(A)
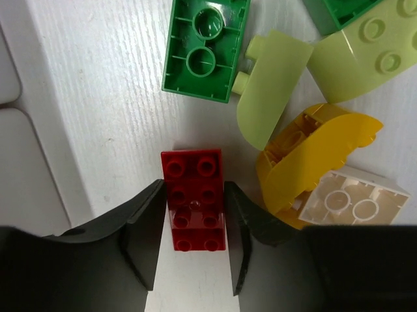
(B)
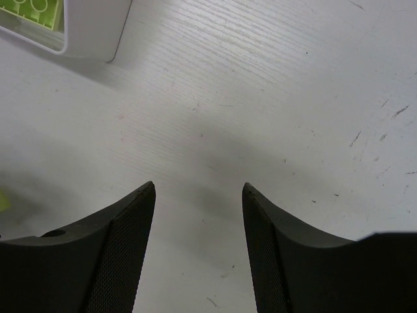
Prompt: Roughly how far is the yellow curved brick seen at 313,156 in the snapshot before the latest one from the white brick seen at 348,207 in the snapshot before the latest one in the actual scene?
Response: 4 centimeters

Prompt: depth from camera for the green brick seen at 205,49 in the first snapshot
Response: 11 centimeters

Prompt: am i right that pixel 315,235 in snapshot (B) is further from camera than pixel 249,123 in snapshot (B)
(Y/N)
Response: N

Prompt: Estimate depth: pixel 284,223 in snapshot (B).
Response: 9 centimeters

